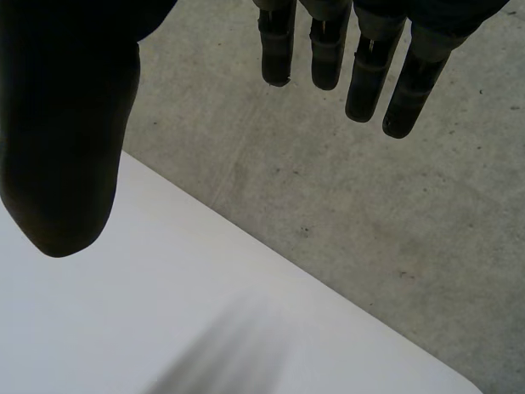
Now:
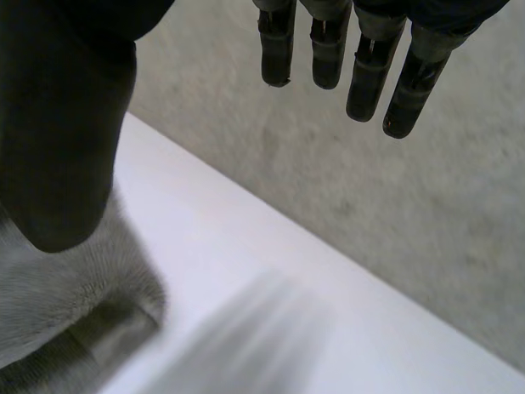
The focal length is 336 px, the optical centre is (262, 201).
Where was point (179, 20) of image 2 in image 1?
[160, 64]
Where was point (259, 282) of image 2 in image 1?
[236, 296]
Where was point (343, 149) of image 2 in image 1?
[303, 182]
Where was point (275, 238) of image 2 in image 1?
[247, 258]
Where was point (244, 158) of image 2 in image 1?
[217, 187]
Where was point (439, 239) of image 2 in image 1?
[379, 257]
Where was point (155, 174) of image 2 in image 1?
[141, 202]
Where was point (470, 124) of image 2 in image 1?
[400, 167]
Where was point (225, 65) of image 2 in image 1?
[202, 106]
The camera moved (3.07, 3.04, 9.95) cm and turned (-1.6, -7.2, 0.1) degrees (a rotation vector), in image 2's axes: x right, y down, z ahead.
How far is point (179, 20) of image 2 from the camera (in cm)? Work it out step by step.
Match in image 1: (160, 64)
Lens distortion: small
Without the rotation = (160, 64) rotated by (1.6, 7.2, -0.1) degrees = (204, 57)
Parallax in y = 57 − 20 = 37 px
Pixels from centre = 57 − 201 = -144 px
Depth = (focal length × move down − pixels from centre × move ahead) / parallax = (336 × 3.04 − (-144) × 9.95) / 37 = (1021.44 − (-1432.8)) / 37 = 2454.24 / 37 = 66.3 cm
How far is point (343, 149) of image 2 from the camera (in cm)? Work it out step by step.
Match in image 1: (303, 182)
Lens distortion: small
Without the rotation = (303, 182) rotated by (1.6, 7.2, -0.1) degrees = (347, 172)
Parallax in y = 172 − 149 = 23 px
Pixels from centre = 172 − 201 = -29 px
Depth = (focal length × move down − pixels from centre × move ahead) / parallax = (336 × 3.04 − (-29) × 9.95) / 23 = (1021.44 − (-288.55)) / 23 = 1309.99 / 23 = 57.0 cm
